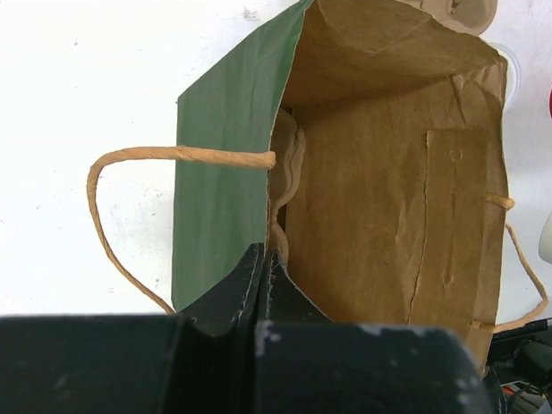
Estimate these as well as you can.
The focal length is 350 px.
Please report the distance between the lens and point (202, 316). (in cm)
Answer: 7.6 cm
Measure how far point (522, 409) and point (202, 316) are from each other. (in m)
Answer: 0.652 m
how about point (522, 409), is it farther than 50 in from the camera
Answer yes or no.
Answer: no
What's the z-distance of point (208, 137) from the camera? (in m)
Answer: 0.221 m
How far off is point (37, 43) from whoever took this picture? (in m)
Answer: 0.373 m
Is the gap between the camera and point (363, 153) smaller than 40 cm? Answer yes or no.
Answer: yes
